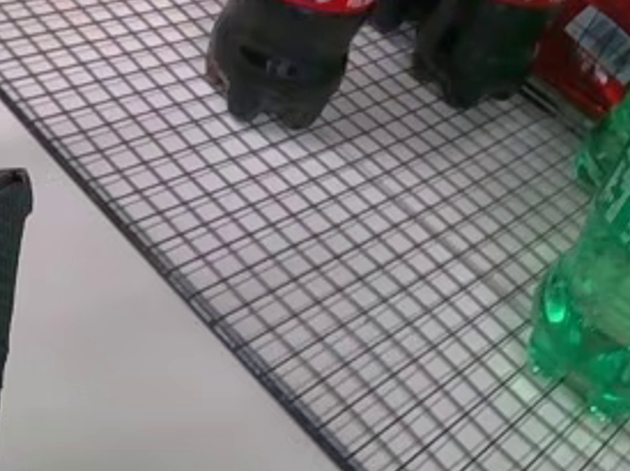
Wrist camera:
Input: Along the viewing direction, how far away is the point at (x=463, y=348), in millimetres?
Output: 353
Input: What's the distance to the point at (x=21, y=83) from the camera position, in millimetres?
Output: 364
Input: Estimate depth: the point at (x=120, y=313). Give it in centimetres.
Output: 30.0
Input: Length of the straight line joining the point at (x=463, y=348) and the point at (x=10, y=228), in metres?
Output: 0.275
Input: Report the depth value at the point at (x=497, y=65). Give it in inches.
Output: 18.3
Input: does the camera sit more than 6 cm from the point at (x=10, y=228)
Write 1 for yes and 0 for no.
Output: 1
